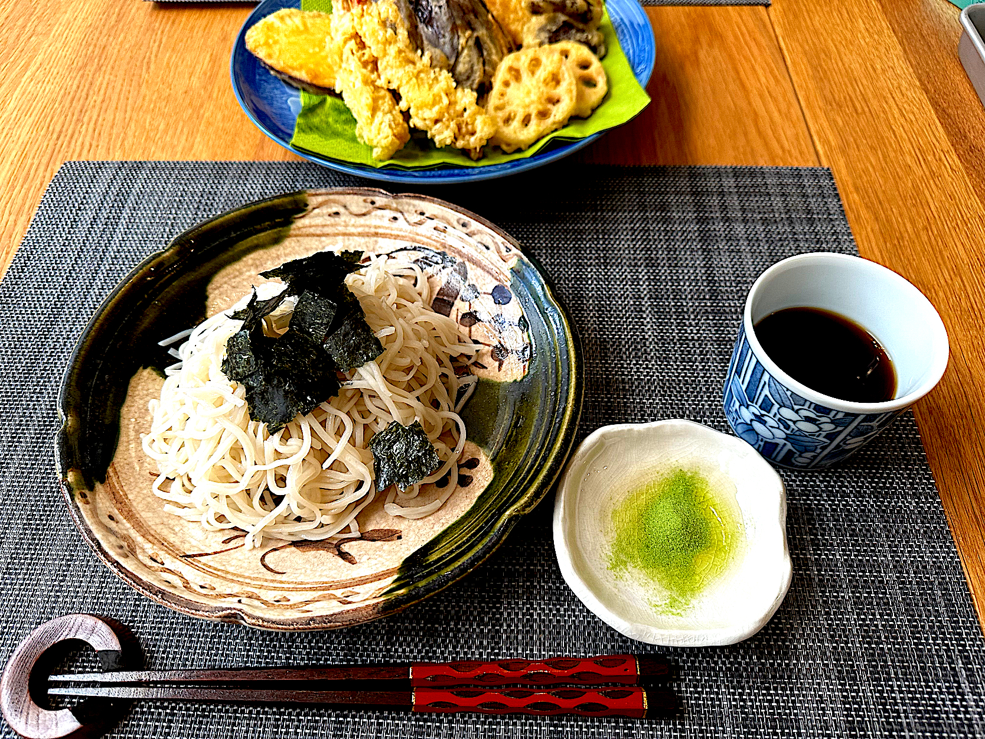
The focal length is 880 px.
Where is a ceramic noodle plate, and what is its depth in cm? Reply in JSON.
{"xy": [388, 544], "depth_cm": 34.4}
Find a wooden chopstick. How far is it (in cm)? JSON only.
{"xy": [427, 700], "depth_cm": 32.5}
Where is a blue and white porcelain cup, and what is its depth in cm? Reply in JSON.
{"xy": [805, 408], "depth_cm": 34.0}
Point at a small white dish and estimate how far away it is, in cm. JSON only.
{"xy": [632, 590], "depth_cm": 33.8}
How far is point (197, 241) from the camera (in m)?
0.41
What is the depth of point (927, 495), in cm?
38.1
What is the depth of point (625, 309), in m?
0.45
